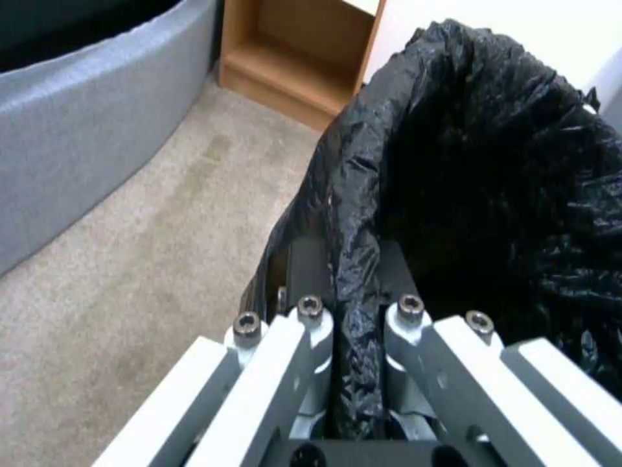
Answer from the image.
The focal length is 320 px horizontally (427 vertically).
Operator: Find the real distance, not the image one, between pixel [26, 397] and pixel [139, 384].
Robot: 11.5 cm
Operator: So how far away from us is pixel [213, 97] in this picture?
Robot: 88.2 cm
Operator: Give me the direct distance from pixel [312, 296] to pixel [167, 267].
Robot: 49.6 cm
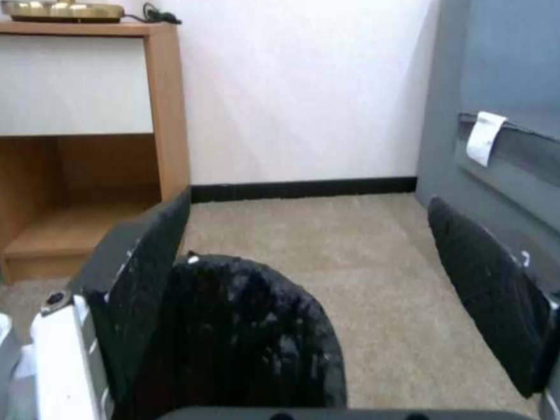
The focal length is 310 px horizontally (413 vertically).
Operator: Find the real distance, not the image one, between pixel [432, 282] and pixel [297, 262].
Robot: 34.5 cm
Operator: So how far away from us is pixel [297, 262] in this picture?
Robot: 84.0 cm
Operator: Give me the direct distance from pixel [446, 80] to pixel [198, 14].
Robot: 76.9 cm
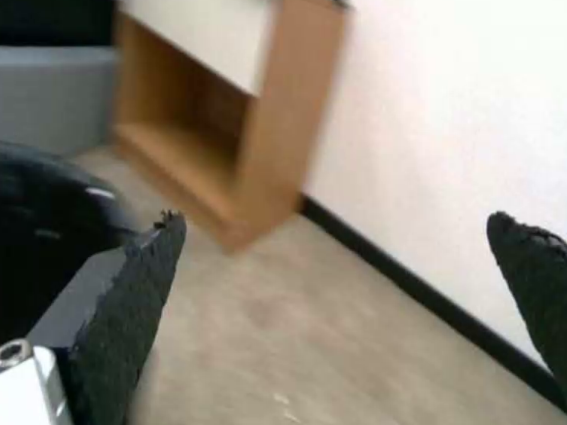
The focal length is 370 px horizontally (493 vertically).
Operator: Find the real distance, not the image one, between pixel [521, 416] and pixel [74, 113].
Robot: 109.5 cm
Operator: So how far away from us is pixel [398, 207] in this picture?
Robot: 92.9 cm
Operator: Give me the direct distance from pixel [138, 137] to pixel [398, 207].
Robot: 65.9 cm
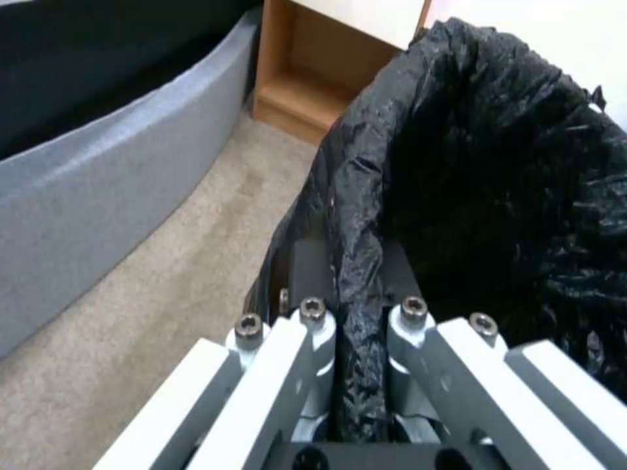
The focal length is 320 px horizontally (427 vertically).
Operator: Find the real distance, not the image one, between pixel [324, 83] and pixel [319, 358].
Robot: 108.9 cm
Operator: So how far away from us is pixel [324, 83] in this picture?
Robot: 109.4 cm
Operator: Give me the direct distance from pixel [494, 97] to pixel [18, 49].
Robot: 46.2 cm
